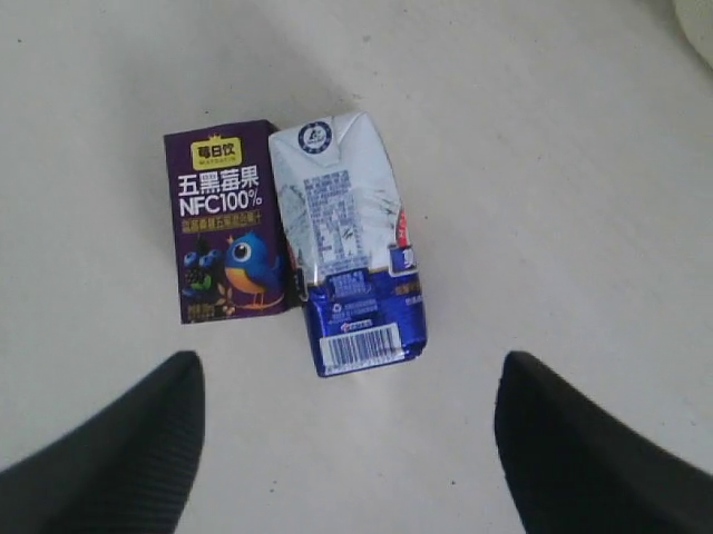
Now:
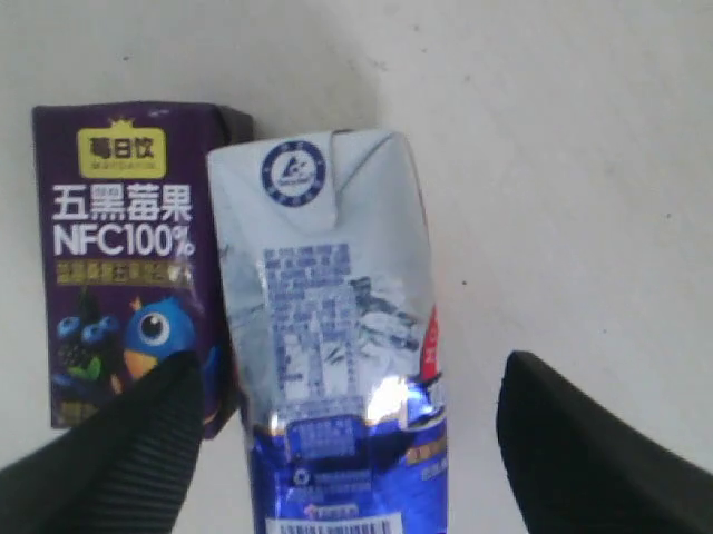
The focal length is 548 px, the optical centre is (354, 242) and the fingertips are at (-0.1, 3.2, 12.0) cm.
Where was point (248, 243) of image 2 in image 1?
[295, 177]
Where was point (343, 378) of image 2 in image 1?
[354, 246]
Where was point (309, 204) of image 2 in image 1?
[324, 150]
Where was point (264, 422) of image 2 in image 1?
[313, 279]
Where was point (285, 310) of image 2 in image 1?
[318, 211]
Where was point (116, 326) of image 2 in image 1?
[219, 254]
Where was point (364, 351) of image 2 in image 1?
[364, 229]
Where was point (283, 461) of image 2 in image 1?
[325, 300]
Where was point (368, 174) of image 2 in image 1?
[353, 132]
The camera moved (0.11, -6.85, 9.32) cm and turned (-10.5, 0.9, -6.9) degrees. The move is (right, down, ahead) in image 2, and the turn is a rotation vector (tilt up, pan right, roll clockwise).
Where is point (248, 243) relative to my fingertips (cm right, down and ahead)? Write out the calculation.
Match in image 1: (295, 177)
Lens distortion: small
With the camera's turn undone = (295, 177) rotated by (10.5, -0.9, 6.9) degrees = (298, 64)
Shift in y = 64 - 243 = -179 px
Pixels from centre = 64 - 242 = -178 px
Depth = (focal length * move down - pixels from centre * move ahead) / shift = (548 * (-6.85) - (-178) * 9.32) / (-179) = (-3753.8 - (-1658.96)) / (-179) = -2094.84 / (-179) = 11.7 cm
Right of the camera = (x - centre x) * depth / focal length = (248 - 354) * 11.7 / 548 = -2.3 cm
Down from the camera = (y - centre y) * depth / focal length = (243 - 242) * 11.7 / 548 = 0.0 cm
From the fingertips = (right, down, depth) - fingertips = (-2.3, 0.0, 11.7) - (-0.1, 3.2, 12.0) = (-2.2, -3.2, -0.3) cm
Between the fingers? no
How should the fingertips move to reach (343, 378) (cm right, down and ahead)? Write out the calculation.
Match in image 1: (354, 246)
Lens distortion: small
With the camera's turn undone = (354, 246) rotated by (10.5, -0.9, 6.9) degrees = (351, 144)
Shift in y = 144 - 378 = -234 px
Pixels from centre = 144 - 242 = -98 px
Depth = (focal length * move down - pixels from centre * move ahead) / shift = (548 * (-6.85) - (-98) * 9.32) / (-234) = (-3753.8 - (-913.36)) / (-234) = -2840.44 / (-234) = 12.1 cm
Right of the camera = (x - centre x) * depth / focal length = (343 - 354) * 12.1 / 548 = -0.2 cm
Down from the camera = (y - centre y) * depth / focal length = (378 - 242) * 12.1 / 548 = 3.0 cm
From the fingertips = (right, down, depth) - fingertips = (-0.2, 3.0, 12.1) - (-0.1, 3.2, 12.0) = (-0.1, -0.2, 0.1) cm
Between the fingers? yes
